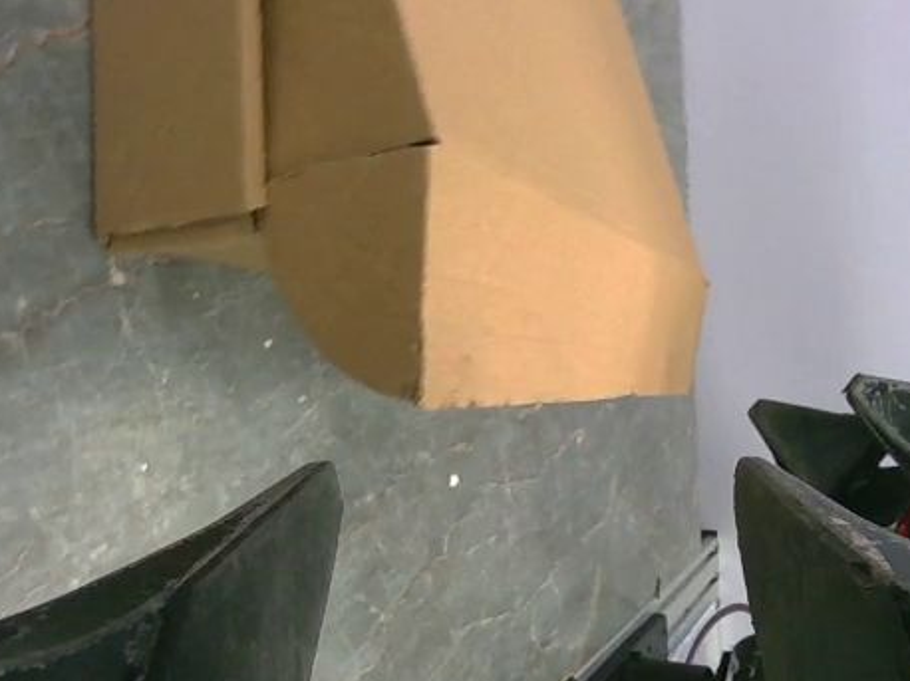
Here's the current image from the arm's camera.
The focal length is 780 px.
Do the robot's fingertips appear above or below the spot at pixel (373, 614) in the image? above
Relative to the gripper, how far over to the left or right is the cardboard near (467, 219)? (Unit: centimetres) 1.4 centimetres to the left
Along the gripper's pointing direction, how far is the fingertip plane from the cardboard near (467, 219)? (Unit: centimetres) approx. 6.7 centimetres
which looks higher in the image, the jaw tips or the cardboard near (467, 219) the cardboard near (467, 219)
